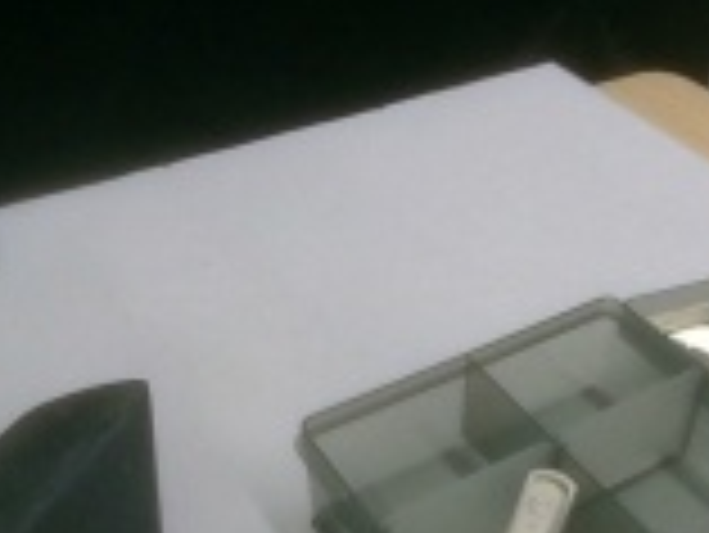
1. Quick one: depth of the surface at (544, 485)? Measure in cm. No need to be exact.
It's roughly 29 cm from the lens.
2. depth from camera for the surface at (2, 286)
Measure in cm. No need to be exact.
Its depth is about 44 cm.
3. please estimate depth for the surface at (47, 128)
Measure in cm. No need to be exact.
The surface at (47, 128) sits about 84 cm away.
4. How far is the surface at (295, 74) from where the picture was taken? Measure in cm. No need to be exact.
Approximately 97 cm.
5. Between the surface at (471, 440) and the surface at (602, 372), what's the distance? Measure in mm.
Around 63 mm.
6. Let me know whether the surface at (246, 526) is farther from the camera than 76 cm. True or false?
False.
